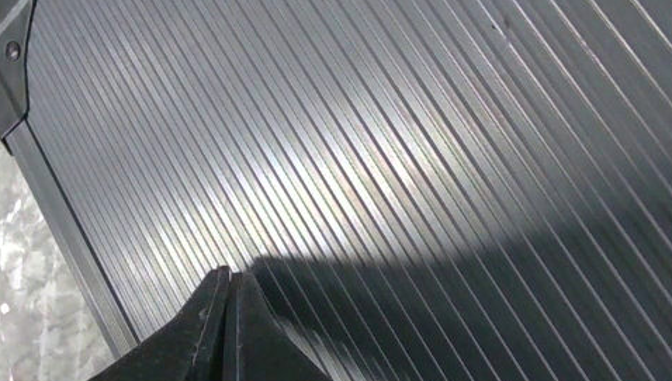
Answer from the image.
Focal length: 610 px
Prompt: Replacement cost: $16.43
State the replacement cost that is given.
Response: $16.43

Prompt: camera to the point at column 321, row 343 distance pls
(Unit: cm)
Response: About 14.3cm.

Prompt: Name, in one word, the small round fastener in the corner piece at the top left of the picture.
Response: Rivet

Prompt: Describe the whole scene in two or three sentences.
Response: A dark grey, ribbed surface fills most of the view, with a bright patch of light across its middle and a dark shadow at the lower right. Its edge and a corner piece are visible on the left, next to a mottled pale grey surface. Dark gripper fingers poke in from the bottom.

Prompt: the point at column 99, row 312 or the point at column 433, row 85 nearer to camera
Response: The point at column 433, row 85.

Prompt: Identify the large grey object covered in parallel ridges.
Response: A ribbed case or panel

